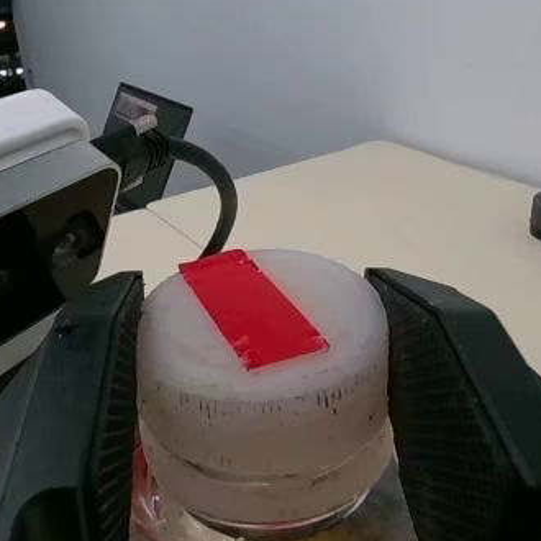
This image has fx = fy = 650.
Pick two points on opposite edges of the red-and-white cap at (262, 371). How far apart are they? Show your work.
Real span ≈ 4.0 cm
Endpoints: (259, 252), (268, 524)
Span in the image = √((268 − 259)² + (524 − 252)²) = 272 px
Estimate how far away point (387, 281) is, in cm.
9.3
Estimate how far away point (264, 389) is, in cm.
7.8
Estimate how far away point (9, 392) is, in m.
0.07
